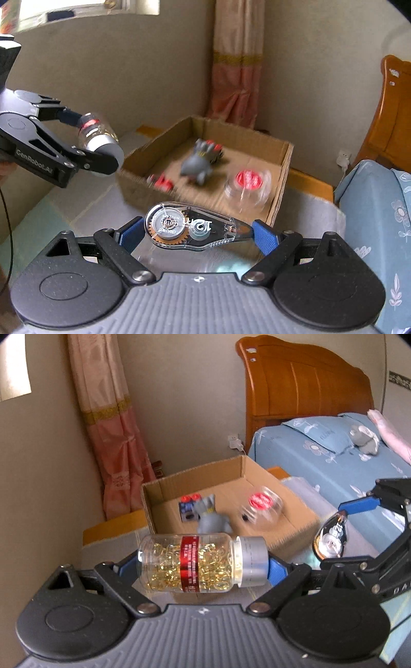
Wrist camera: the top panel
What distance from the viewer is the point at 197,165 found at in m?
0.332

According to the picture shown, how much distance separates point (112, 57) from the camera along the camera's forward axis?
0.404 metres

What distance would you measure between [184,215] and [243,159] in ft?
1.042

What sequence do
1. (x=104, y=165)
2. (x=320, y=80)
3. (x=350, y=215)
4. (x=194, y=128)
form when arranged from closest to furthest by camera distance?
(x=104, y=165) → (x=194, y=128) → (x=350, y=215) → (x=320, y=80)

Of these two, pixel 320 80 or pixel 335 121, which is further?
pixel 335 121

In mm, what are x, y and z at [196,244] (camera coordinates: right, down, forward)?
(-2, 48, 128)

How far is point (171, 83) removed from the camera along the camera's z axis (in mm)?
673

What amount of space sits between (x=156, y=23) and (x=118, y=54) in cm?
18.1

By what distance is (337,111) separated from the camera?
853 mm

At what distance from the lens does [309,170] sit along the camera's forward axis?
3.805 feet

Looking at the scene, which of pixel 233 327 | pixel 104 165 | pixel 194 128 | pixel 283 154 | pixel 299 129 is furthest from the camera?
pixel 299 129

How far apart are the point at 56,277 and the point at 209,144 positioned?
31.2 cm

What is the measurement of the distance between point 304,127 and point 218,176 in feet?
3.100

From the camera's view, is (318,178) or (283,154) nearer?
(283,154)

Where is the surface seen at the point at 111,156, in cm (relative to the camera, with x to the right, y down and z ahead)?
(-8.2, -1.8, 16.6)

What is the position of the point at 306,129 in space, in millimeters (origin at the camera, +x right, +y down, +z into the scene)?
(664, -285, 1026)

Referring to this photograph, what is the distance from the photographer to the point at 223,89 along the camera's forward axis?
0.856 metres

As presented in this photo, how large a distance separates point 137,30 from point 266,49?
2.583ft

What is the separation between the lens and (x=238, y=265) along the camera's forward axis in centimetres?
23.7

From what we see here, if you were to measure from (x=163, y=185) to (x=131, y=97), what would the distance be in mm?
375

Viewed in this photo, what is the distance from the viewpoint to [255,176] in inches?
12.03

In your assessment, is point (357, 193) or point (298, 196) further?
point (357, 193)

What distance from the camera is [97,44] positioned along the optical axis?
0.346 m
